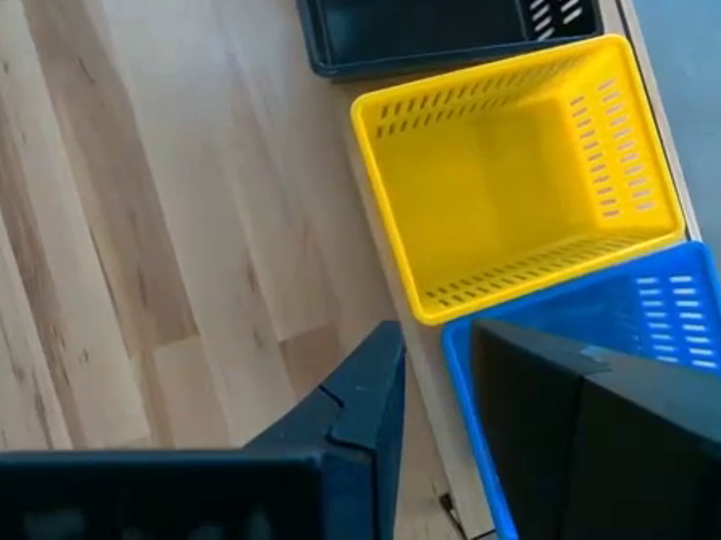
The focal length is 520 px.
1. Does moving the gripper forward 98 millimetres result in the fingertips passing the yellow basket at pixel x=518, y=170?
No
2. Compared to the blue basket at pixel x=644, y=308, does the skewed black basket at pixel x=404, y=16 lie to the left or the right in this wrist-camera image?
Left
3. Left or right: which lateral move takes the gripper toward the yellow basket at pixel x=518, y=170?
Right
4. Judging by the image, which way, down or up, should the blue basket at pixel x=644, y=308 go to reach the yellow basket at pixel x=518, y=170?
Up
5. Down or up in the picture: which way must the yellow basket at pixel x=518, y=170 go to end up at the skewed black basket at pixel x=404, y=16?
Up
